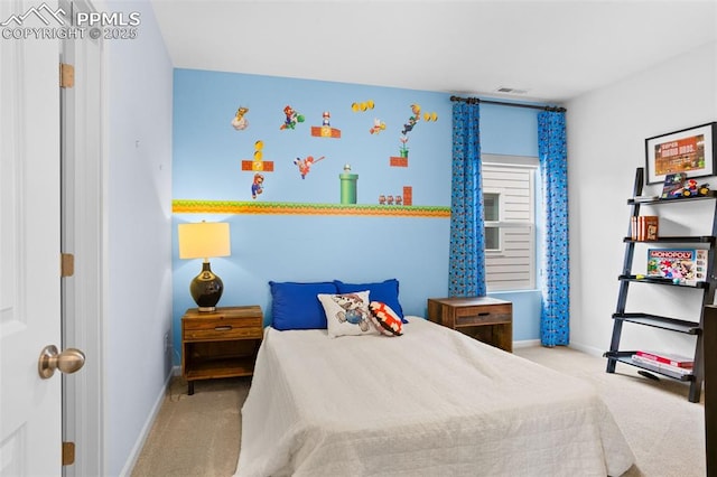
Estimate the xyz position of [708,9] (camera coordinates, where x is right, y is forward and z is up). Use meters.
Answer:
(2.30, 2.76, 1.50)

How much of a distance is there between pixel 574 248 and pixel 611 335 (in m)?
0.96

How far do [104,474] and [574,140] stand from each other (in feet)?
15.8

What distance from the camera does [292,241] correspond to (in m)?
3.87

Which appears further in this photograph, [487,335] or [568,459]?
[487,335]

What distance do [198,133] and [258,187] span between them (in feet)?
2.22

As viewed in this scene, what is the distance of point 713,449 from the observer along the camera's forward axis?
1147 millimetres

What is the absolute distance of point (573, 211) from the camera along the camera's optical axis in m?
4.56

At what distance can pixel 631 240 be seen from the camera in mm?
3656

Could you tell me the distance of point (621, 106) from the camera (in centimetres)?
398

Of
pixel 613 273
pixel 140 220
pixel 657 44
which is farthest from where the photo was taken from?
pixel 613 273

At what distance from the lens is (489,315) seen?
3.84m

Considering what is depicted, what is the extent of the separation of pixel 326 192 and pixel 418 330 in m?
1.53

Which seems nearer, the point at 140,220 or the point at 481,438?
the point at 481,438

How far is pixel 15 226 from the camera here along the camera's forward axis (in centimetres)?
77

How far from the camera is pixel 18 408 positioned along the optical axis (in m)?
0.76

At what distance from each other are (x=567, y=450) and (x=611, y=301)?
2.67m

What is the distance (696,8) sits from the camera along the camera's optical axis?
275 centimetres

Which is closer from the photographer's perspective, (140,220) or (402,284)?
(140,220)

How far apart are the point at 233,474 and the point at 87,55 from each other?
2.07 metres

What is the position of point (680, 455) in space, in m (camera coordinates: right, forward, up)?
(1.79, 2.35, -1.21)

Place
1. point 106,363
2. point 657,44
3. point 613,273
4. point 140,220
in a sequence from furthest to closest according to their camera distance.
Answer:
1. point 613,273
2. point 657,44
3. point 140,220
4. point 106,363

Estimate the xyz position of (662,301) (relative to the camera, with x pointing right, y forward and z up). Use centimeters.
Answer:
(262, 363, -55)
